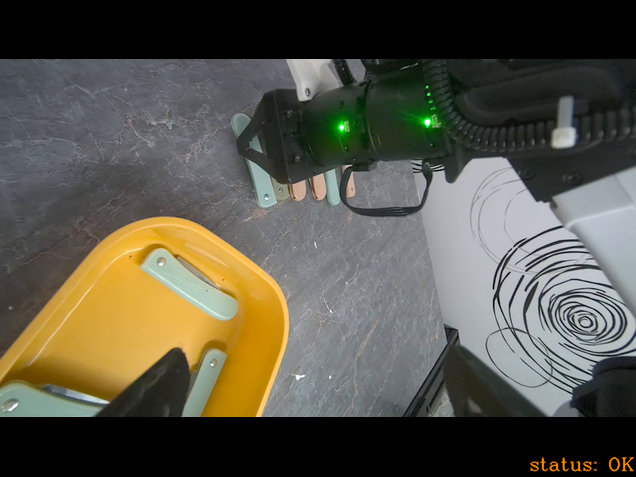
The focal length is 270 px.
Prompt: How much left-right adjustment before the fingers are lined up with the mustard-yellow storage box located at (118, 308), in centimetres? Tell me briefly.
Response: Probably 15.3cm left.

